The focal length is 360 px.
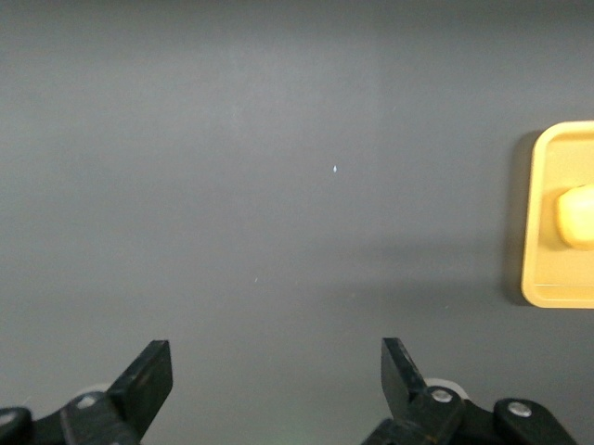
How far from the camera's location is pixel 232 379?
0.643 metres

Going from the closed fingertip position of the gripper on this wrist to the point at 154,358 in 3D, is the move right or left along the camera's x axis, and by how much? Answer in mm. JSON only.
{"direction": "left", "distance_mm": 44}

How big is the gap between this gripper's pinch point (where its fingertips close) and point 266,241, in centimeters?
42.0

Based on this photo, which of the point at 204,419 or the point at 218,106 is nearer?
the point at 218,106

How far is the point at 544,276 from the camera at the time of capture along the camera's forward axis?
21.29 inches

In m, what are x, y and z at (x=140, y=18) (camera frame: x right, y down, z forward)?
(-0.235, -0.308, 0.526)

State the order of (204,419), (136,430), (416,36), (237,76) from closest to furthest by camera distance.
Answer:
(136,430)
(416,36)
(237,76)
(204,419)

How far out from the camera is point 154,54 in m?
0.535

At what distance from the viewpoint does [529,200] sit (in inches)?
20.22

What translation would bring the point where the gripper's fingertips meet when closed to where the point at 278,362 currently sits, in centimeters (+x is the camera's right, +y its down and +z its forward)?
(-2.6, 17.6, 46.1)

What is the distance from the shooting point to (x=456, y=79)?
50.0 centimetres

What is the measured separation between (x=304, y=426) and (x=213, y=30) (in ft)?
2.218

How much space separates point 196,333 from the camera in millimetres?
631

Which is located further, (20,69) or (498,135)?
(20,69)

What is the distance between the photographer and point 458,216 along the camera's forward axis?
54.0cm

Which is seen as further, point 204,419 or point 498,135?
point 204,419

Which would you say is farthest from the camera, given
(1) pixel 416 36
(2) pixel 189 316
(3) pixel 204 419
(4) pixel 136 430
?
(3) pixel 204 419

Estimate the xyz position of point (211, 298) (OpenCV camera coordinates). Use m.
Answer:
(-0.151, 0.122, 0.613)

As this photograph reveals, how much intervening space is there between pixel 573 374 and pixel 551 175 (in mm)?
327

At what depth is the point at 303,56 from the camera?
0.514 m

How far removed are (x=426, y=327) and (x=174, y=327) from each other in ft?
1.416

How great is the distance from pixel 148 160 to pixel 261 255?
0.770 ft

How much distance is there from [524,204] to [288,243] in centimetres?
35.9

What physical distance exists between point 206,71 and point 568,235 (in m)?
0.568

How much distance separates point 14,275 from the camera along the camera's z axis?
25.42 inches

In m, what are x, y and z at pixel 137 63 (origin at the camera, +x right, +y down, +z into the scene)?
(-0.246, -0.247, 0.541)

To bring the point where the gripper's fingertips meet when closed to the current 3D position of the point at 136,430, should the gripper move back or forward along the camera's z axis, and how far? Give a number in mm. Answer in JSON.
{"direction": "back", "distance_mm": 41}
